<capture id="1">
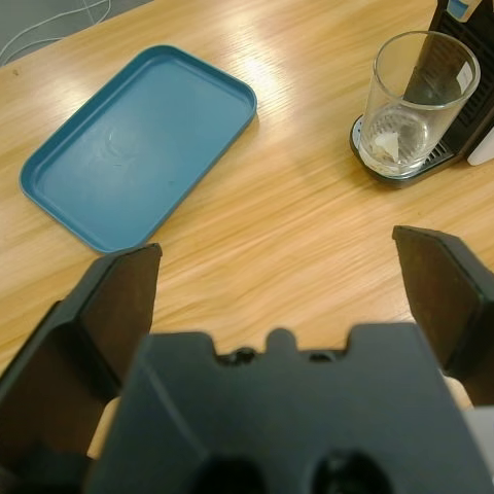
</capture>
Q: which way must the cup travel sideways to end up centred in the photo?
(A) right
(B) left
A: B
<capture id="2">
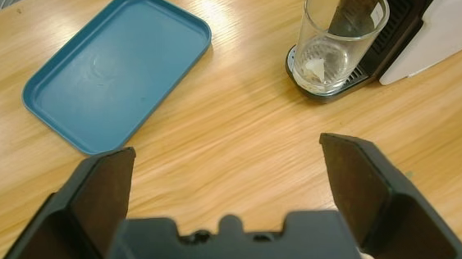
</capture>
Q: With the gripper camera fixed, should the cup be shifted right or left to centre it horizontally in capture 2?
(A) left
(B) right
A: A
